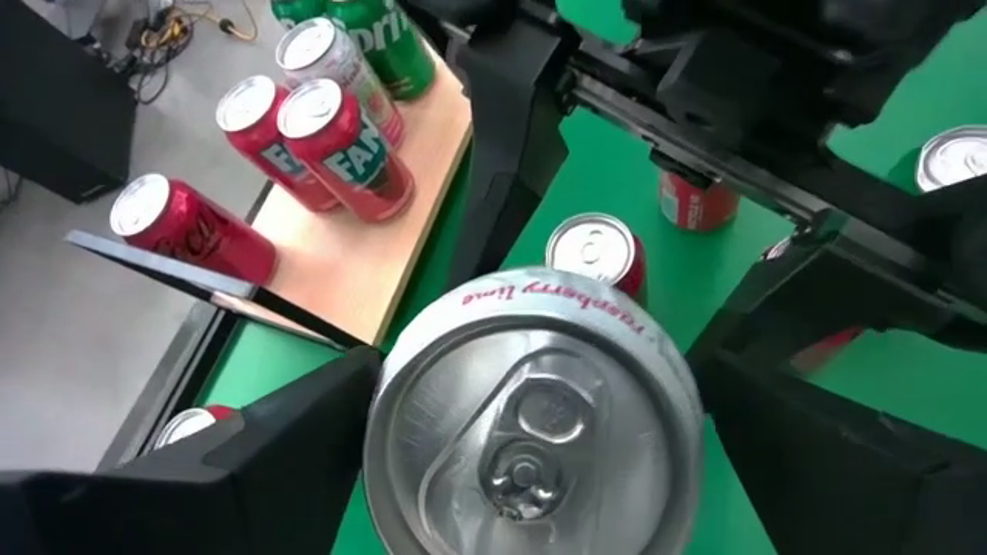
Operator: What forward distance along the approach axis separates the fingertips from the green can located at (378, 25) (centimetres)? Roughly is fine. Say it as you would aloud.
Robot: thirty-nine centimetres
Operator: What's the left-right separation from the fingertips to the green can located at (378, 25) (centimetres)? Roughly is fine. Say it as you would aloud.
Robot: left by twelve centimetres
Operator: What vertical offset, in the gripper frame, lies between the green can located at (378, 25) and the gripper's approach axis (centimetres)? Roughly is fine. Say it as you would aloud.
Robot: up by twelve centimetres
